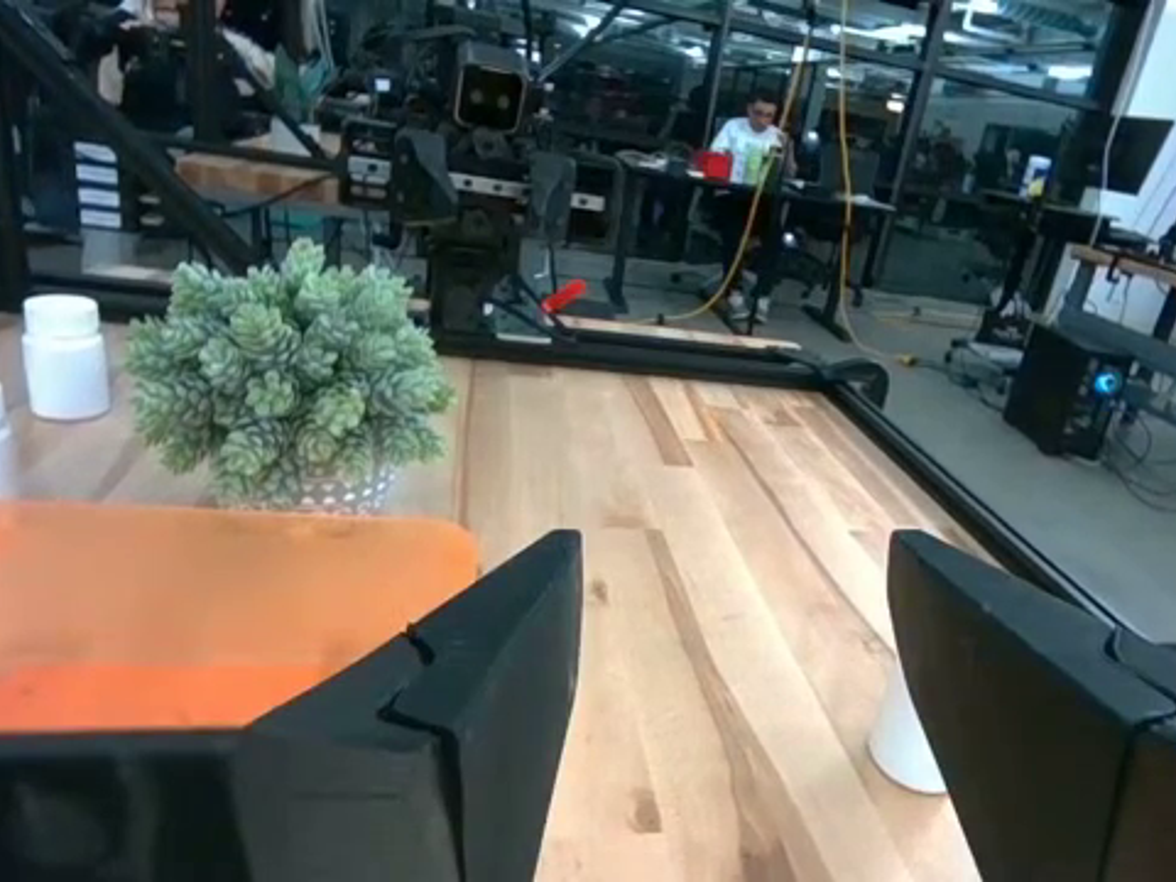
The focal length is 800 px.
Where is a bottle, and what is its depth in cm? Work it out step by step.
Pixel: (64, 346)
Opposite edges: (57, 294), (72, 420)
Span in pixels = √((72 − 57)² + (420 − 294)²) = 127 px
Actual span ≈ 7.8 cm
Distance = focal length × actual span / span in pixels = 800 × 7.8 / 127 = 49.1 cm
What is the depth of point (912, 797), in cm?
32.5
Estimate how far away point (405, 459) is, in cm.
39.7
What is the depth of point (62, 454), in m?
0.457
